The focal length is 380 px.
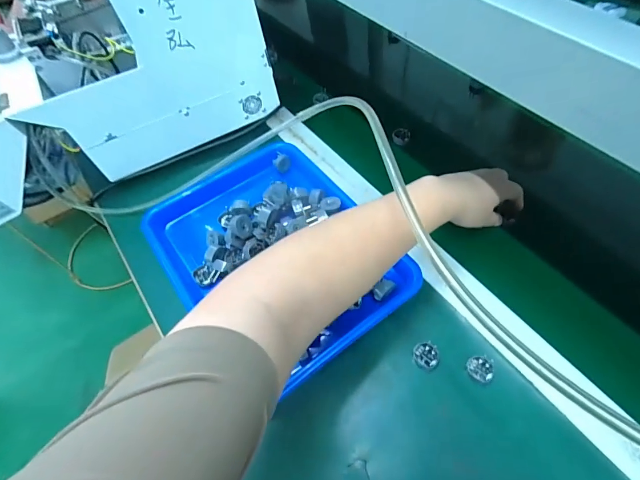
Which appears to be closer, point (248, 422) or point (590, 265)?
point (248, 422)

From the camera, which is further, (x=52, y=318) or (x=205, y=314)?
(x=52, y=318)

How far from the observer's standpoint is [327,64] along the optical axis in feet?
4.255

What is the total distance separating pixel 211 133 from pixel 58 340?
136.4 cm

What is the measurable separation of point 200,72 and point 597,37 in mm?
506

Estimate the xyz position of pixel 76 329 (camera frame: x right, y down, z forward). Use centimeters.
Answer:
(-95.3, 35.5, 161.3)

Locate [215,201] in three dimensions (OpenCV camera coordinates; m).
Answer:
(-0.157, -0.059, 0.603)

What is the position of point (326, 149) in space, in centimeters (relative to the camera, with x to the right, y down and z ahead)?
(1.5, -15.0, 62.9)

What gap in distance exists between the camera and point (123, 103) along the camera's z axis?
55.7cm

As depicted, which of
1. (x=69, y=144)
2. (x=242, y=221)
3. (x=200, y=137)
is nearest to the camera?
(x=242, y=221)

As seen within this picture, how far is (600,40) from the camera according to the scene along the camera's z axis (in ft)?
0.722

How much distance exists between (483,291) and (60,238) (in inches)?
70.54

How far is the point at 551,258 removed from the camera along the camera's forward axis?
0.872m

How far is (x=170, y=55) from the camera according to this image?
534 mm

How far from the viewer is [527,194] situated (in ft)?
3.035

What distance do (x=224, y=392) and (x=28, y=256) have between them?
1855 mm

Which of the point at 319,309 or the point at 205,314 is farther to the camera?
the point at 319,309

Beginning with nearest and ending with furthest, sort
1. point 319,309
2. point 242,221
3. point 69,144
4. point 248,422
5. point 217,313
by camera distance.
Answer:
point 248,422 → point 217,313 → point 319,309 → point 242,221 → point 69,144

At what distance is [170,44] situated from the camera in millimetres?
524

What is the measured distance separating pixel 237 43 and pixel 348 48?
2.413 ft

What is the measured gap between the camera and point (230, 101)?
624 mm

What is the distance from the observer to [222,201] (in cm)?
60.7

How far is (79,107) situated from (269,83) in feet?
0.875
